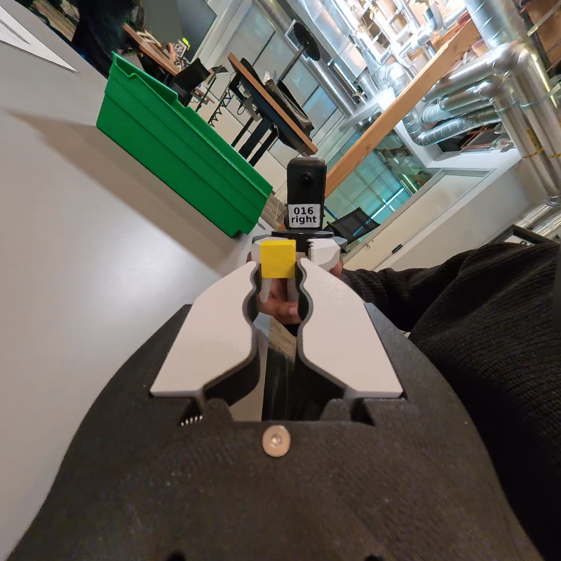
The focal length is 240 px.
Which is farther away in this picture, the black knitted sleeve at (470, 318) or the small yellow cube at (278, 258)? black knitted sleeve
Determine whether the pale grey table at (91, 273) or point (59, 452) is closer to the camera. point (59, 452)
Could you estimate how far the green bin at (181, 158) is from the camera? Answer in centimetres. 37.6
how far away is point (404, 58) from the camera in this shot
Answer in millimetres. 3138
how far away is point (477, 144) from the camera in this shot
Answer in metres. 3.203
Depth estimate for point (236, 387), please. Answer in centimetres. 7.0
